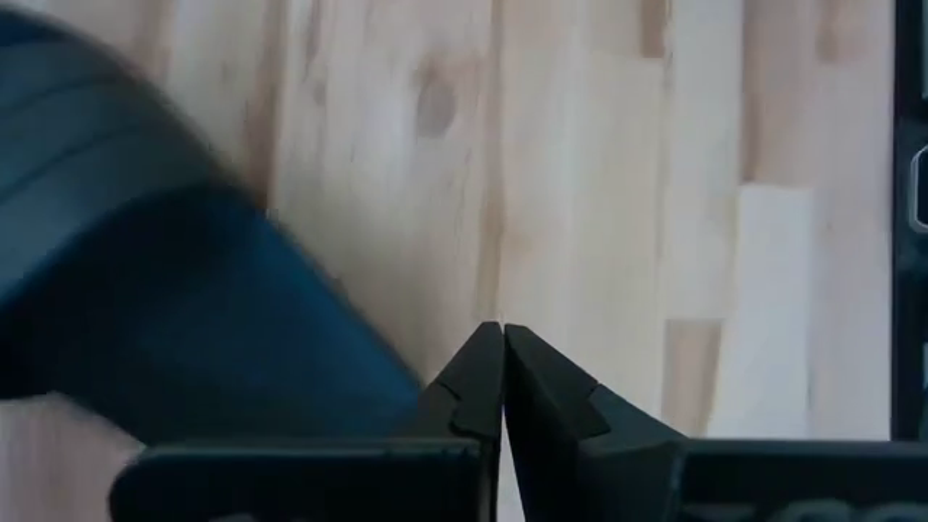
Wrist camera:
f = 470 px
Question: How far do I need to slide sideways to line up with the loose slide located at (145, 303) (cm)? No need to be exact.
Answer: 14 left

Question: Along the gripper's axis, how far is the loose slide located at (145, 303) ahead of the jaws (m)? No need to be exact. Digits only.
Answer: 0.07

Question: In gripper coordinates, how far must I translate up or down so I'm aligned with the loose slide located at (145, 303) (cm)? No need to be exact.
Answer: 2 down

